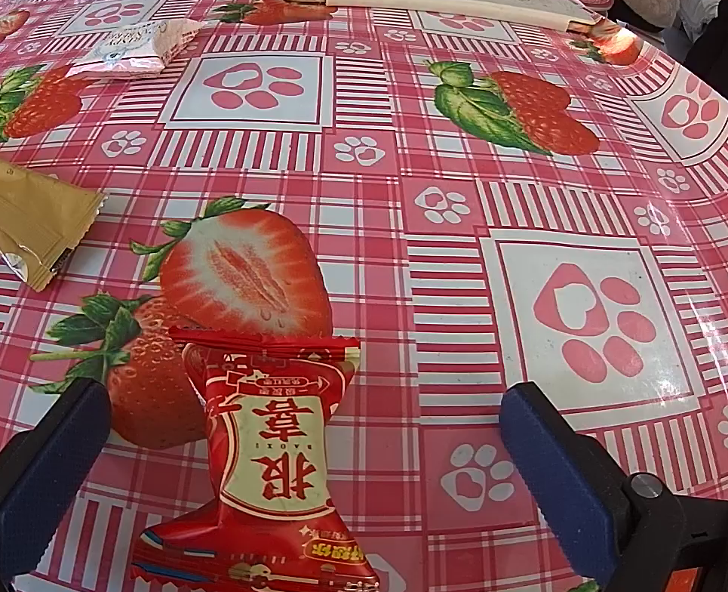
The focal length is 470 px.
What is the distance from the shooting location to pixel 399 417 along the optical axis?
4.55 inches

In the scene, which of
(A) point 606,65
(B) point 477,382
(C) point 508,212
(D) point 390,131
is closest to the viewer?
(B) point 477,382

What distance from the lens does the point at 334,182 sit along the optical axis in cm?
16.2

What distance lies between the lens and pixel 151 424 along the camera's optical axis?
10.6 centimetres

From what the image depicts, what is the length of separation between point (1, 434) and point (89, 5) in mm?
336

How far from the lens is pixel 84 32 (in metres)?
0.234

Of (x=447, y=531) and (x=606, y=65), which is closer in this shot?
(x=447, y=531)

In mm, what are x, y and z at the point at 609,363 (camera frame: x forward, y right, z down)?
(130, 77, 22)

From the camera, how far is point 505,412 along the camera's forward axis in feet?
0.367

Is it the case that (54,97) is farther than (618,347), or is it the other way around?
(54,97)

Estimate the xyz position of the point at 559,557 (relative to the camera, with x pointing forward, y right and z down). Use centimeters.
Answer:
(9.6, 5.0, 6.5)

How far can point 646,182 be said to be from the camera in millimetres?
184

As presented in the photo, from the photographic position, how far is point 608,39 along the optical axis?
0.284 m

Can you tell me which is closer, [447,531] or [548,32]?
[447,531]

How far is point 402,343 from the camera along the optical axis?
12.8 centimetres

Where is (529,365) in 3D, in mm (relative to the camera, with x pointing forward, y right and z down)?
(127, 48, 20)

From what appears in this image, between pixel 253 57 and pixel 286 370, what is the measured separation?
0.604 feet

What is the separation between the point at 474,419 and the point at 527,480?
0.080 feet

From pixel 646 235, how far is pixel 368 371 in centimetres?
12.9

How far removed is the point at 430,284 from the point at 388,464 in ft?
0.186

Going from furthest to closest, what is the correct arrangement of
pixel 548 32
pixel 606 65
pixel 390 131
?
pixel 548 32, pixel 606 65, pixel 390 131

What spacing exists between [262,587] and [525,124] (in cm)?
20.5

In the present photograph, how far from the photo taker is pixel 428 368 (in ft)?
0.408
